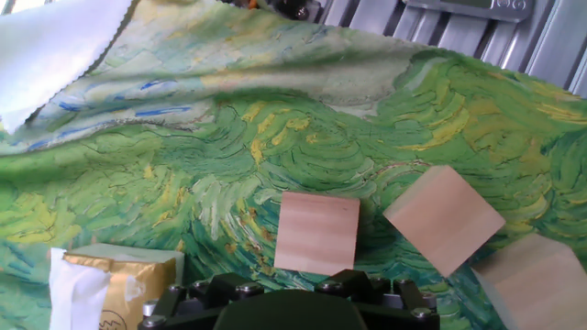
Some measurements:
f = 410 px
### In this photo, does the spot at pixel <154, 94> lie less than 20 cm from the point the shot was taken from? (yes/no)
No

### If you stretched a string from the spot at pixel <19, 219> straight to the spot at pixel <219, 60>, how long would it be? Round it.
25 cm

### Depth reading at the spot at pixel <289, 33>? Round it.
38 cm

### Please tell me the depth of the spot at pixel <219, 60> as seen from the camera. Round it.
39 cm

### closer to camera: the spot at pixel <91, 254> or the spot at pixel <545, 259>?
The spot at pixel <545, 259>

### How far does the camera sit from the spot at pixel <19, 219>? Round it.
40 cm

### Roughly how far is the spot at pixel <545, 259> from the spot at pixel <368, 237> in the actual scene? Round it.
13 cm

